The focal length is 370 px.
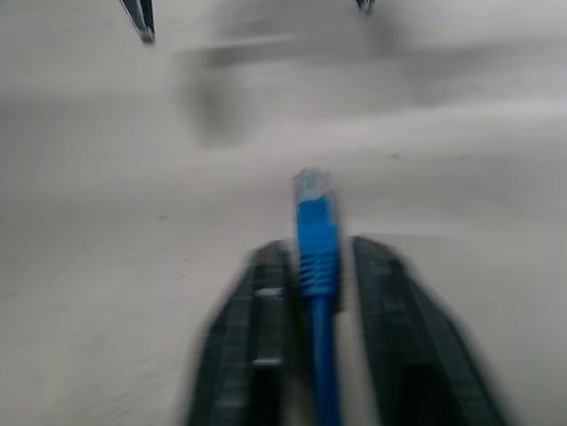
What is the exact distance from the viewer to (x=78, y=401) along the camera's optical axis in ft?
0.272

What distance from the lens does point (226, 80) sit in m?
0.145

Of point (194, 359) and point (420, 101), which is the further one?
point (420, 101)

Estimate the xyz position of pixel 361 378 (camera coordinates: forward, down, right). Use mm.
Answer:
(83, 37, 18)

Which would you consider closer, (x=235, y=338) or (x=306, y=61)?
(x=235, y=338)

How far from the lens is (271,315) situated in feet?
0.230

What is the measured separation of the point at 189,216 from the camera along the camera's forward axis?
11.1cm

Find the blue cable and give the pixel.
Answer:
[316, 243]

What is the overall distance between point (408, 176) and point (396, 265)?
4.5 cm

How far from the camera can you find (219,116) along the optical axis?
13.4cm

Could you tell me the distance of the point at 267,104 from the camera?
0.137 metres

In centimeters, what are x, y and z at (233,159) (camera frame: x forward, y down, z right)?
(12.3, -1.8, -1.7)

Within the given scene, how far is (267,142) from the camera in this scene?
0.127 metres

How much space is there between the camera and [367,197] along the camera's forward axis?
0.113 metres

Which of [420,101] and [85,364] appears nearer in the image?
[85,364]

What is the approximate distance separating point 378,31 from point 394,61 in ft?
0.065

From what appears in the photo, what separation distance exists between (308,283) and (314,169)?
0.143 ft
